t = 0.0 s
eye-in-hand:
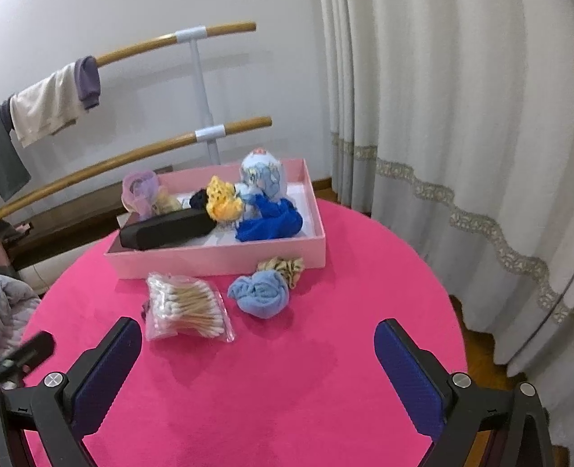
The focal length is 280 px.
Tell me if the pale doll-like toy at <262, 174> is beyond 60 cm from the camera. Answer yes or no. No.
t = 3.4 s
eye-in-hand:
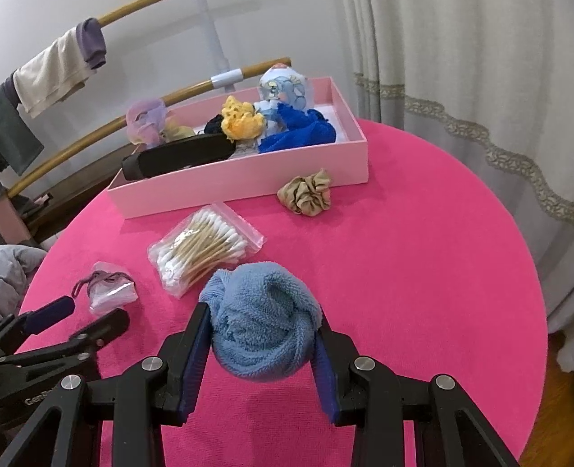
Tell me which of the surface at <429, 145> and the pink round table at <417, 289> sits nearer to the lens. pink round table at <417, 289>
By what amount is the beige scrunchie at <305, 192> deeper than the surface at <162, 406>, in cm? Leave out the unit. 17.8
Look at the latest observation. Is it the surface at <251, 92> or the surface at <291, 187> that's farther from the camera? surface at <251, 92>
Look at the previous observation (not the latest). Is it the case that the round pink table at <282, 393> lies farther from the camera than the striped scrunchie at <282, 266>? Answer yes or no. No.
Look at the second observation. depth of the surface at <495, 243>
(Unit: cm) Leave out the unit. 19.4
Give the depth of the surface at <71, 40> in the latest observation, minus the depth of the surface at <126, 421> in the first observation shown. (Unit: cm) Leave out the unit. 45.3
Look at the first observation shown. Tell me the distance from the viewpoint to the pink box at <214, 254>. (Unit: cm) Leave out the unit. 31.7
